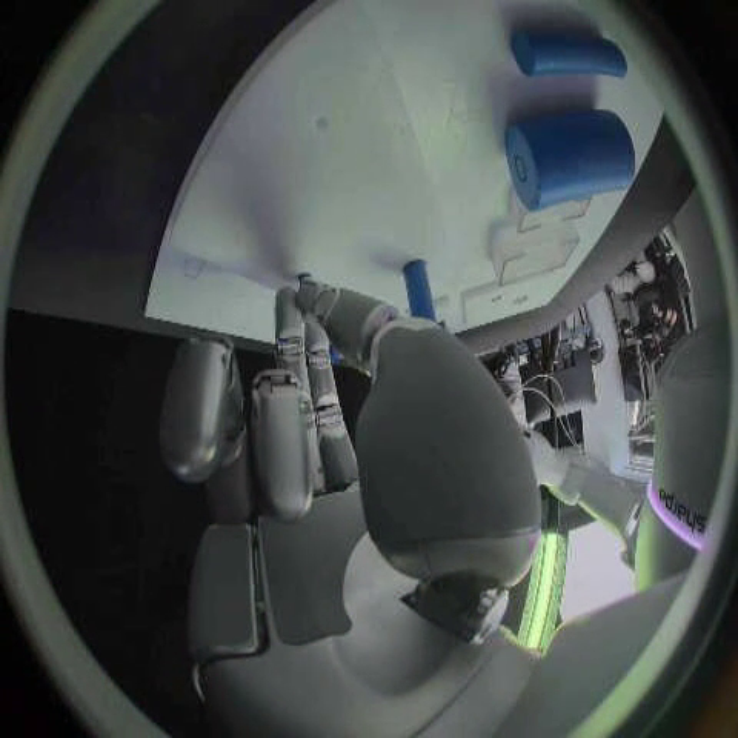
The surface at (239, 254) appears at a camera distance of 104mm.
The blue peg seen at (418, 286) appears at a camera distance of 128mm.
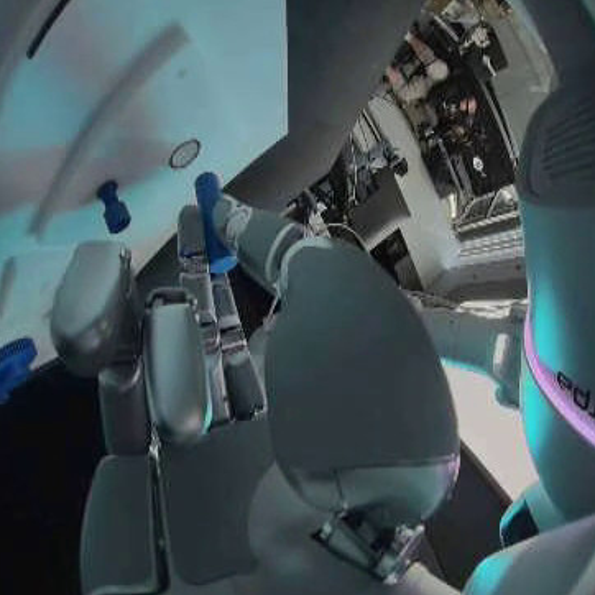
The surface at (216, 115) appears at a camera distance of 114mm.
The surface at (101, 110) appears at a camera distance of 52mm.
